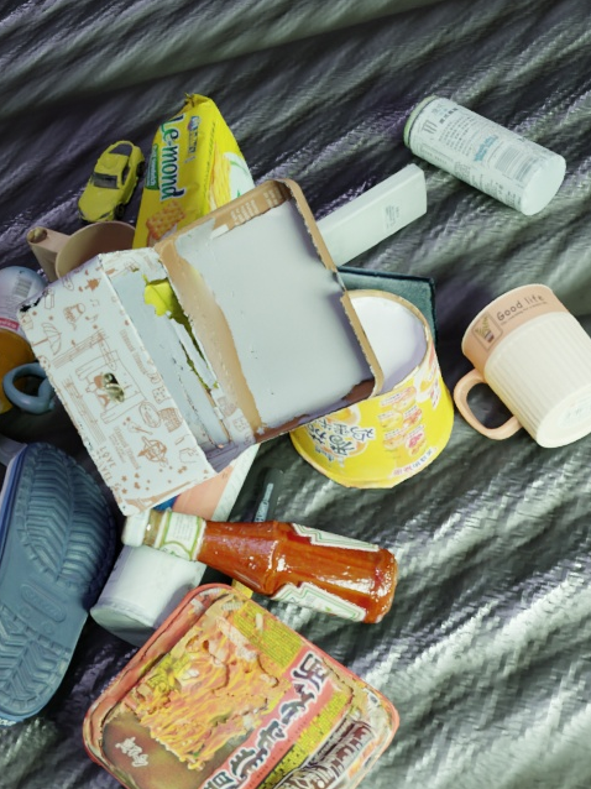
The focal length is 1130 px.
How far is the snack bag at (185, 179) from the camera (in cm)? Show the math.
Edges: (132, 245), (251, 175)
Real span ≈ 12.4 cm
Span in pixels = √((251 − 132)² + (245 − 175)²) = 138 px
Depth = focal length × real span ÷ span in pixels = 1130 × 12.4 ÷ 138 = 101.5 cm
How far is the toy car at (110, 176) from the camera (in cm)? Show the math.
Edges: (130, 141), (92, 222)
Real span ≈ 9.3 cm
Span in pixels = √((130 − 92)² + (222 − 141)²) = 89 px
Depth = focal length × real span ÷ span in pixels = 1130 × 9.3 ÷ 89 = 118.1 cm
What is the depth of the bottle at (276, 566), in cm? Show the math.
Edges: (128, 519), (394, 591)
Real span ≈ 20.8 cm
Span in pixels = √((394 − 128)² + (591 − 519)²) = 276 px
Depth = focal length × real span ÷ span in pixels = 1130 × 20.8 ÷ 276 = 85.2 cm
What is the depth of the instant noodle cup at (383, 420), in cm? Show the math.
Edges: (416, 306), (342, 485)
Real span ≈ 15.8 cm
Span in pixels = √((416 − 342)² + (485 − 306)²) = 194 px
Depth = focal length × real span ÷ span in pixels = 1130 × 15.8 ÷ 194 = 92.0 cm
